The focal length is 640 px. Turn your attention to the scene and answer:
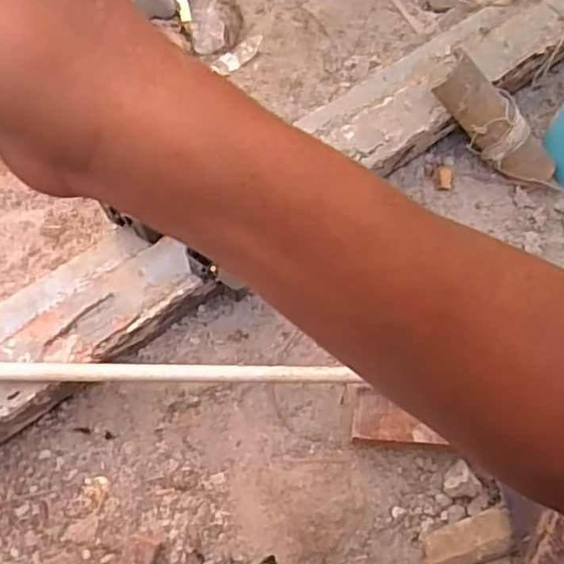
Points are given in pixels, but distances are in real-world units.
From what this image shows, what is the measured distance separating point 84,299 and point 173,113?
54.1 centimetres

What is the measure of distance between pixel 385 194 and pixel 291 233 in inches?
1.18

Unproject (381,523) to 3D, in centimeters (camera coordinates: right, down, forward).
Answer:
(9.9, 23.7, 63.0)

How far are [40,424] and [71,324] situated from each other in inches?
4.72

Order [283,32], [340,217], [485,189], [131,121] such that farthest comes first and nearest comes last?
[283,32], [485,189], [340,217], [131,121]

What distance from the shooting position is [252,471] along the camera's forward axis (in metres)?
0.65

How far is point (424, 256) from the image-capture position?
181mm

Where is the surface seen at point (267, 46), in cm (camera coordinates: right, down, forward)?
(-1.9, -32.7, 88.3)

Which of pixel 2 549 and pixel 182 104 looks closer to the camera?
pixel 182 104

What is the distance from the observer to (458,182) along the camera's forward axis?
794 mm

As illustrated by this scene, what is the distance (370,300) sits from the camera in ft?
0.60

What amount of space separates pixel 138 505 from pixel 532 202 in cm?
57.5

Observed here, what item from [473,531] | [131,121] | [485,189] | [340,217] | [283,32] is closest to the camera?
[131,121]

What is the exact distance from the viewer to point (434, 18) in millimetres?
902

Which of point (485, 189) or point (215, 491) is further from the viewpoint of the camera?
point (485, 189)

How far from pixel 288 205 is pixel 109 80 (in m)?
0.05

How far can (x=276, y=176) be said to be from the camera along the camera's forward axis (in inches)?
6.50

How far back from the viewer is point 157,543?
63.3 centimetres

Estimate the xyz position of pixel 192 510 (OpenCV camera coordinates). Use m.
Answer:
(-0.087, 0.225, 0.652)

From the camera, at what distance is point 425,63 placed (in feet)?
2.59

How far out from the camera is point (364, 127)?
74.3 centimetres

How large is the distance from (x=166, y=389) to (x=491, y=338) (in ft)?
1.74

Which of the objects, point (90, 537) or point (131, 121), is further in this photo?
point (90, 537)
